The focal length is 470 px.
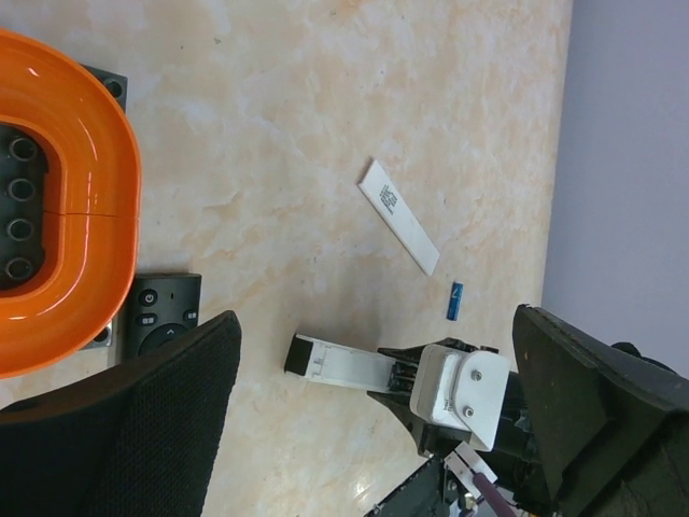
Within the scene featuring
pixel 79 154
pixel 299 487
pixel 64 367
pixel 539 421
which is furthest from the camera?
pixel 299 487

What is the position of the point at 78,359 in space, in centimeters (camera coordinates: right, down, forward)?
(-12.7, 4.8, 23.2)

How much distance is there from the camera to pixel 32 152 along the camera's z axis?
0.20 metres

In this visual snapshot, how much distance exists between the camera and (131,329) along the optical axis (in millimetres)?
239

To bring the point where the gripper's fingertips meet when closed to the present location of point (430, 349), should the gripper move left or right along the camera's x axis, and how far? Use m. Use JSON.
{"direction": "right", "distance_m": 0.036}

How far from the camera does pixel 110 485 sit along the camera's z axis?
7.8 centimetres

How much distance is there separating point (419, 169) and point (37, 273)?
31.9cm

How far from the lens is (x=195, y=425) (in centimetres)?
11.2

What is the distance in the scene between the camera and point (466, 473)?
296 millimetres

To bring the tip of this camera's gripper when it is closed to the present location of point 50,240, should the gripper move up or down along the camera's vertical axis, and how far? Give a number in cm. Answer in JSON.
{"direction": "up", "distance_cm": 2.7}

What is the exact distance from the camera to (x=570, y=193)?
0.79 metres

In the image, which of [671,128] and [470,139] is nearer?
[470,139]

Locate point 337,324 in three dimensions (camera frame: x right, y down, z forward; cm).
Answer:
(-0.5, 5.3, 37.8)

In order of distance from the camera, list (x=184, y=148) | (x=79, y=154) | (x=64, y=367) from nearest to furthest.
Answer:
1. (x=79, y=154)
2. (x=64, y=367)
3. (x=184, y=148)

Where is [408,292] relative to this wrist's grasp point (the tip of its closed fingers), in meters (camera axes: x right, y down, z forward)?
(0.051, 0.014, 0.306)

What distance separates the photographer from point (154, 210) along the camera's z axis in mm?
251

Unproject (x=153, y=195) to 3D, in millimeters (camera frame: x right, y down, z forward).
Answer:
(-98, -33, 249)

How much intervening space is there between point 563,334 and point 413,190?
1.095 feet

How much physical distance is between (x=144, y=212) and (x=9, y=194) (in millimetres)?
62

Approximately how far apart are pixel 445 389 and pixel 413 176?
0.776 ft

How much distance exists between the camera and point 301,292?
1.123ft

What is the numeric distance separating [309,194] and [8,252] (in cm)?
18.1

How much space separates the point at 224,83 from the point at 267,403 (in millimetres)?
211

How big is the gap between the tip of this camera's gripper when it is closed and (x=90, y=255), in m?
0.14

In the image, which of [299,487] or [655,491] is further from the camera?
[299,487]

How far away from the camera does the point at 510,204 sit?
2.042 ft

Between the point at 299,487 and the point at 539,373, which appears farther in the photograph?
the point at 299,487
